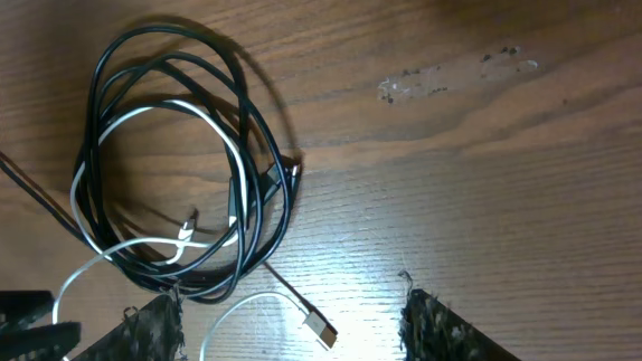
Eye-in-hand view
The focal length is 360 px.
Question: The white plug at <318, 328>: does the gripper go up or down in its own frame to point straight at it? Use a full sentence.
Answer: In the gripper's frame, pointing straight at the white plug at <318, 328> requires the gripper to move down.

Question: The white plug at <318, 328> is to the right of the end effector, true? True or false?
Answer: True.

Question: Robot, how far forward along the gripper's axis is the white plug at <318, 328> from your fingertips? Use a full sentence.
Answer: In the pointing direction, the distance still to close between the jaws and the white plug at <318, 328> is 0.127 m.

